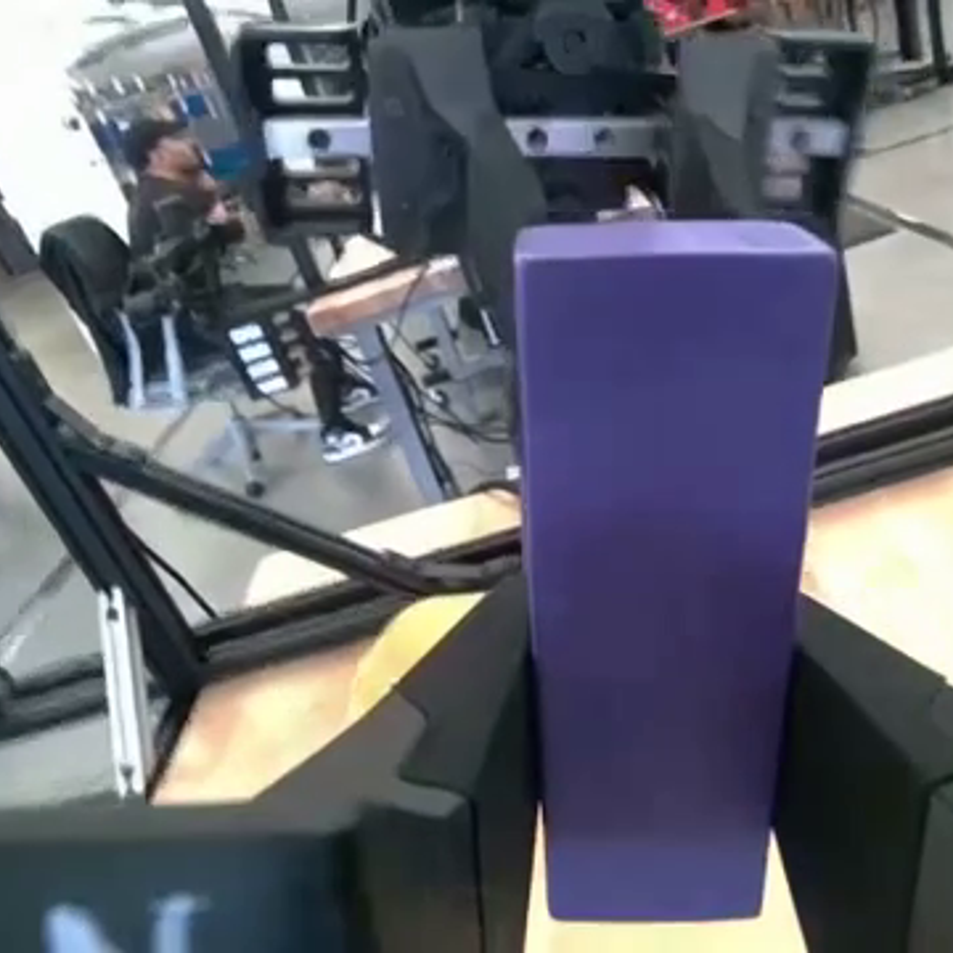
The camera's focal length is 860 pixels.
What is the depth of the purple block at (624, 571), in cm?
7.9
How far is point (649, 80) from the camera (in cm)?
25.9
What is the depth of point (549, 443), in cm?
7.2
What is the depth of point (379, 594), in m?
0.699
